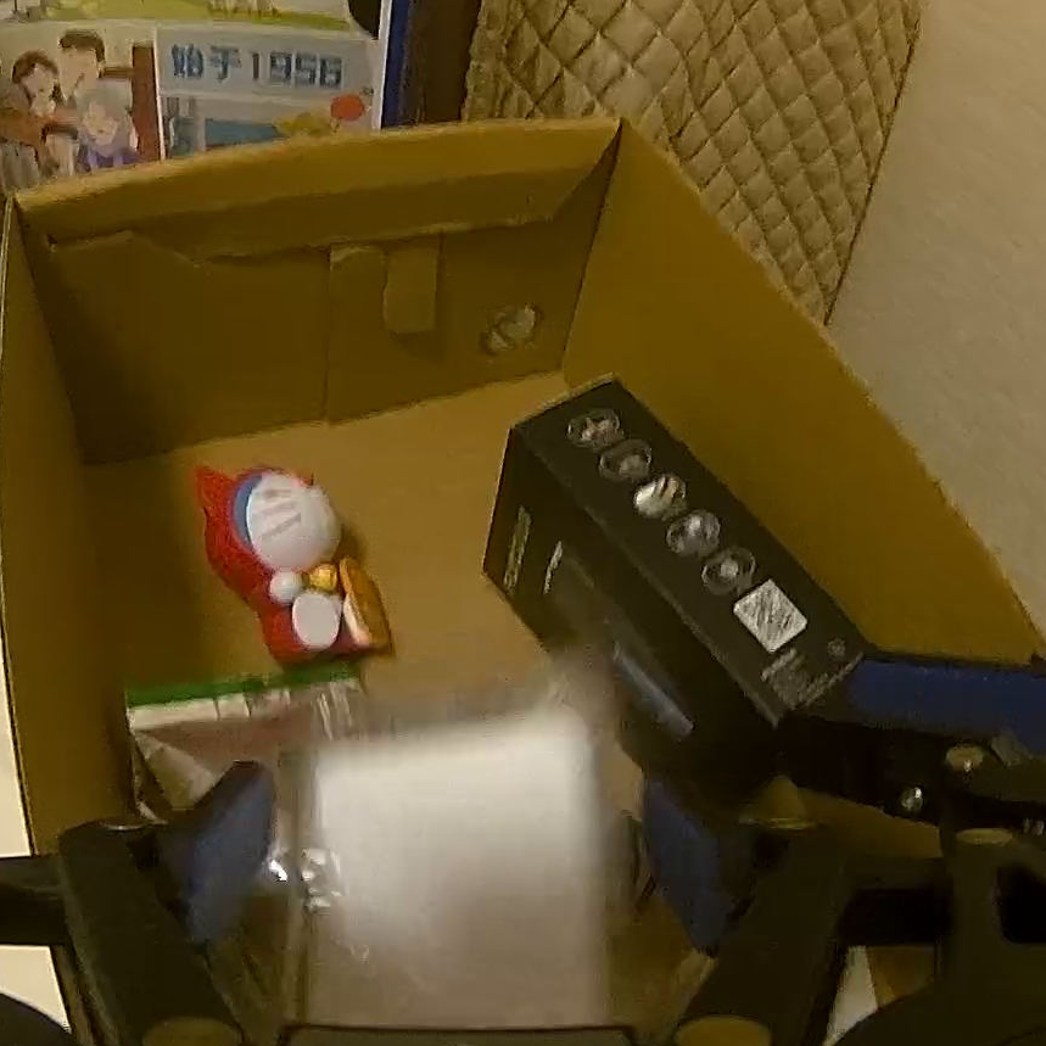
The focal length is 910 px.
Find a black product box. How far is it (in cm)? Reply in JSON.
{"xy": [617, 547], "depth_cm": 24.9}
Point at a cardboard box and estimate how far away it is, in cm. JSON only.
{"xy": [347, 311], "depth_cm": 32.1}
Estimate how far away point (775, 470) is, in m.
0.270
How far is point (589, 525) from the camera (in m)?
0.256
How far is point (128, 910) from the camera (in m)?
0.078
